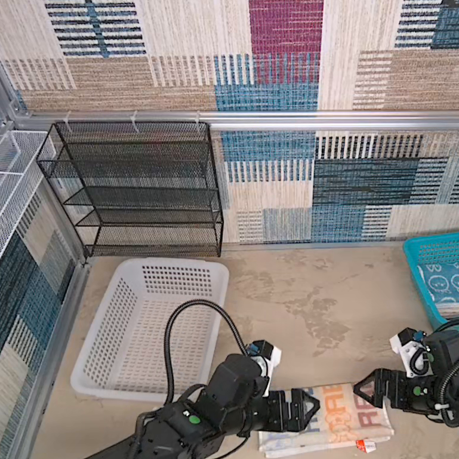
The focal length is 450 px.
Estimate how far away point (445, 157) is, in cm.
107.5
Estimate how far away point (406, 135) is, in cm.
102.7
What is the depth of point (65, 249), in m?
1.20
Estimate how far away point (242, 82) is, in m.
0.91
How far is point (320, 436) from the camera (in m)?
0.87
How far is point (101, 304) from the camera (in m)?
0.99
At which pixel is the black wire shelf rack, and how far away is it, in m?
(128, 188), 1.119 m
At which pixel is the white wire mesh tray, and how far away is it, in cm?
(3, 188), 87.1 cm
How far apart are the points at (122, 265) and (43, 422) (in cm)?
37.3
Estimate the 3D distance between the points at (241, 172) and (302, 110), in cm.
21.4
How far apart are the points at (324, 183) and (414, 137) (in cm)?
23.3
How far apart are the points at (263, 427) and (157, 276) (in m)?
0.51
